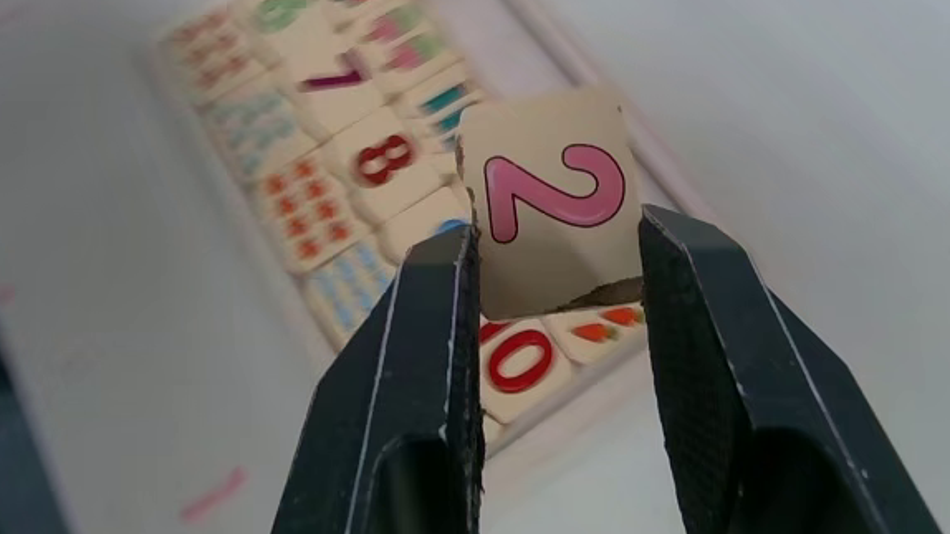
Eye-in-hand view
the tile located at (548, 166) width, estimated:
1.0 inches
